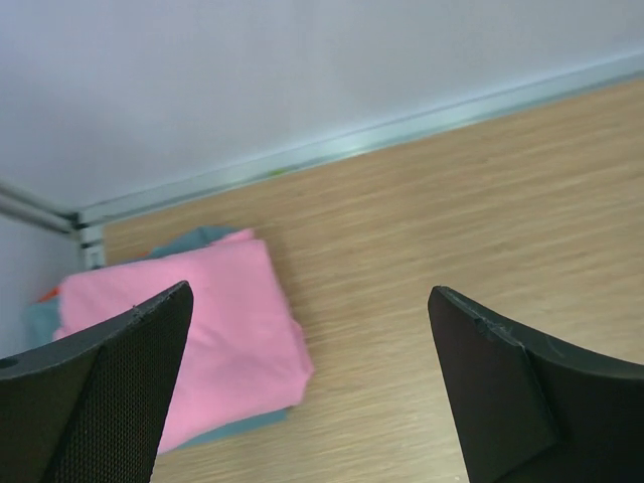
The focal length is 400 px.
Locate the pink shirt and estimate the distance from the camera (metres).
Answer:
[216,322], 0.401 metres

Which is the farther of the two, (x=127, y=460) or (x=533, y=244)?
(x=533, y=244)

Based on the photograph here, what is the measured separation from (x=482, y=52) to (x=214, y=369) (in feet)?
1.427

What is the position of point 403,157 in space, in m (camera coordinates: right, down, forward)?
(0.102, -0.110, 0.502)

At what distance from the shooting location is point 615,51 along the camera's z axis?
492 millimetres

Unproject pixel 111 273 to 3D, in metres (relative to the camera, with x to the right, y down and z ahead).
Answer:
(-0.218, 0.030, 0.403)

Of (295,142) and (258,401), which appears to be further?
(295,142)

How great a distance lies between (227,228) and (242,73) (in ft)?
0.626

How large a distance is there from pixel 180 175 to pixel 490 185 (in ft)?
1.308

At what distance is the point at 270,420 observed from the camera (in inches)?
16.28

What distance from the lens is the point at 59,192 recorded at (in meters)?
0.498

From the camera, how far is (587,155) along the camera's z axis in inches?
18.70

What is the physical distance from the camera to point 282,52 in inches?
14.04

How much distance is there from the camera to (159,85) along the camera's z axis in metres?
0.357

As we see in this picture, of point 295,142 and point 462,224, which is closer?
point 462,224

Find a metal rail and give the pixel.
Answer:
(382, 136)

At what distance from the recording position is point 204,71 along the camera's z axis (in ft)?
1.167

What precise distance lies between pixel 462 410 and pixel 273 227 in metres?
0.403

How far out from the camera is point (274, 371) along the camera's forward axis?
386mm
